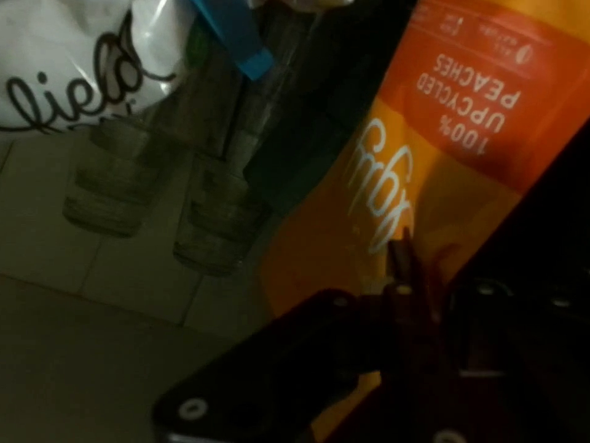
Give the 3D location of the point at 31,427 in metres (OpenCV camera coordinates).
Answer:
(-0.123, 0.097, 0.224)

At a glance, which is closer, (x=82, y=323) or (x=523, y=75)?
(x=523, y=75)

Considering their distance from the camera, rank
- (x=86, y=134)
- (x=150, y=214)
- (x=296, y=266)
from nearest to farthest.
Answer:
(x=296, y=266), (x=86, y=134), (x=150, y=214)

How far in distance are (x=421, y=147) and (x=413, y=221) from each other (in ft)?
0.088

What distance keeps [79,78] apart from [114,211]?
0.205 m

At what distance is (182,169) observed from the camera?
353 millimetres

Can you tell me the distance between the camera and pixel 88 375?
0.929ft

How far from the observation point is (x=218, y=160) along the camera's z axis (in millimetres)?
349

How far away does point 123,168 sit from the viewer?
0.330 meters

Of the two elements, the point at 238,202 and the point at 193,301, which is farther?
the point at 193,301

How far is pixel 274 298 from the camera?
0.216 m

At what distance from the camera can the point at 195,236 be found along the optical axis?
1.174 feet

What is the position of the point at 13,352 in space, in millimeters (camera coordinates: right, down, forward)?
(-161, 76, 275)

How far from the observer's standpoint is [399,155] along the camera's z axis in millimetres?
166

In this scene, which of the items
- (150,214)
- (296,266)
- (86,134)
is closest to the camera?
(296,266)

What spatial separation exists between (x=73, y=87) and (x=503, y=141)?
13.4cm

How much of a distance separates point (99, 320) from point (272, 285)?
200 mm

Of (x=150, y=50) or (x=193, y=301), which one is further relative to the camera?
(x=193, y=301)

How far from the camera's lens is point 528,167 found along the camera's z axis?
137 millimetres

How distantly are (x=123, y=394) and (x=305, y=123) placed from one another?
7.64 inches

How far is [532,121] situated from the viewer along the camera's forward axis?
0.134 metres

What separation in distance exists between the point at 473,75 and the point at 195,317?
0.331 metres

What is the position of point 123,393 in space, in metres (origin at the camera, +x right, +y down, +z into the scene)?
(-0.102, 0.103, 0.280)
